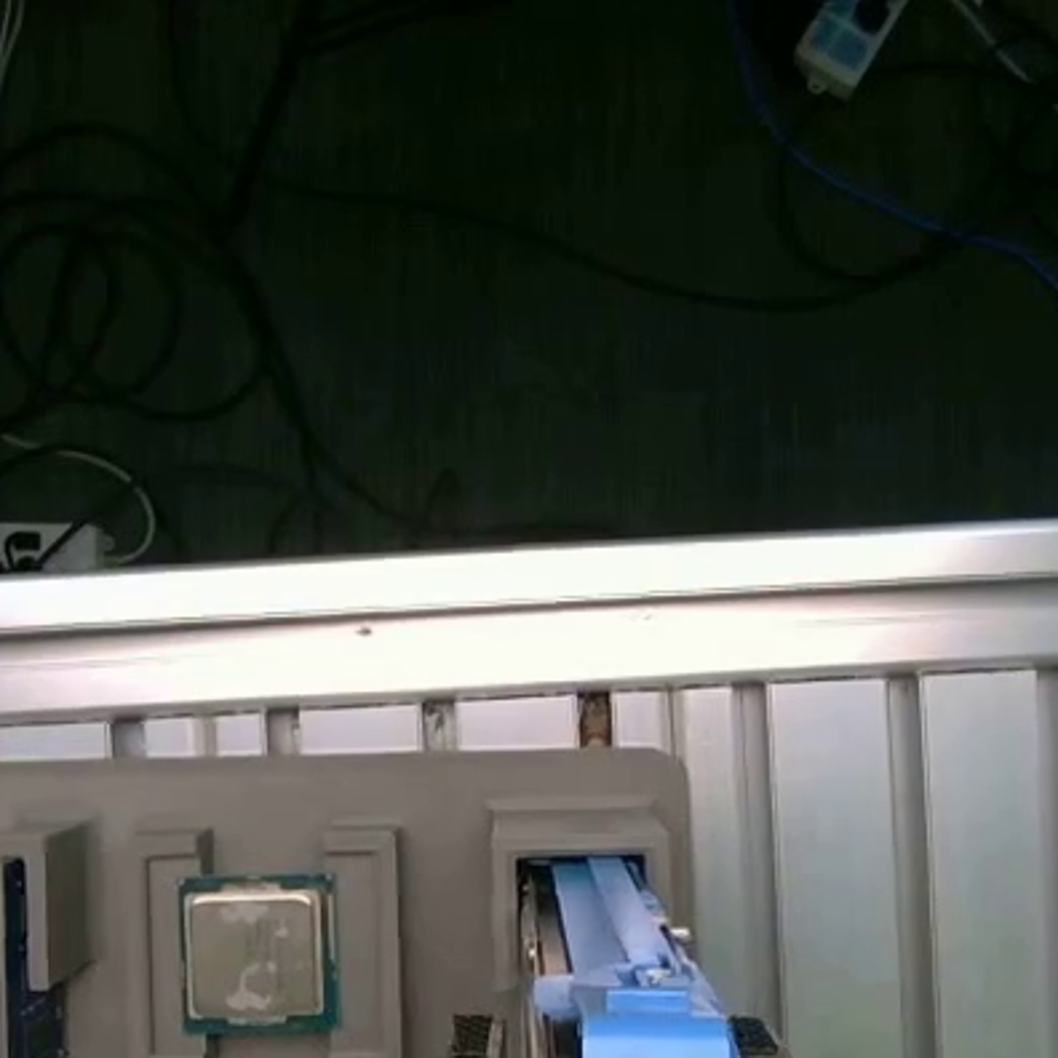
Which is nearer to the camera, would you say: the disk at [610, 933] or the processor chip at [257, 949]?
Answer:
Going with the disk.
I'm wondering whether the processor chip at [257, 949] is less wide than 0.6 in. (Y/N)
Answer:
N
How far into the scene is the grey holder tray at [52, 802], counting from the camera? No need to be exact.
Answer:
Maybe 26 cm.
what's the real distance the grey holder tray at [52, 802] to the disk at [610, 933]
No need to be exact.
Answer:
Just about 16 cm.
